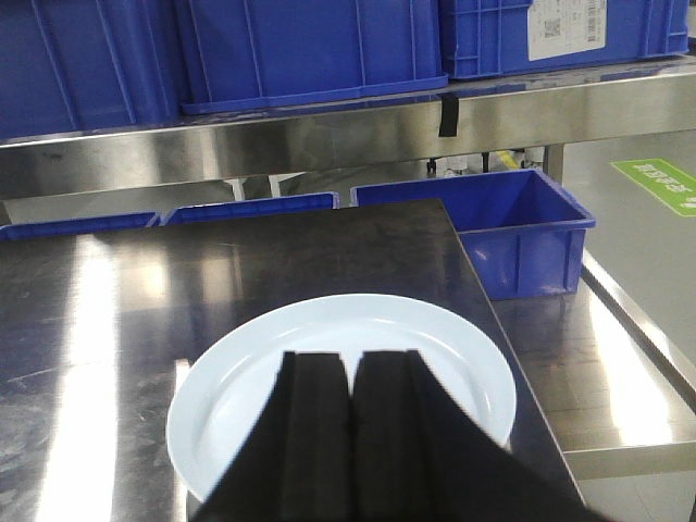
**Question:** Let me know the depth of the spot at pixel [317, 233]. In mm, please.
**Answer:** 536

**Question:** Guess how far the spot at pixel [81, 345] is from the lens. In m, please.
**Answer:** 0.396

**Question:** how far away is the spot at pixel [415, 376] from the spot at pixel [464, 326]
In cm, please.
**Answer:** 24.0

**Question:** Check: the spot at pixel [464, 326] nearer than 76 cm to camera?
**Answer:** yes

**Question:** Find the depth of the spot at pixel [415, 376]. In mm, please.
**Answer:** 103

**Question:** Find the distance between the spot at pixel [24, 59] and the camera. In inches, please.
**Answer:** 23.0

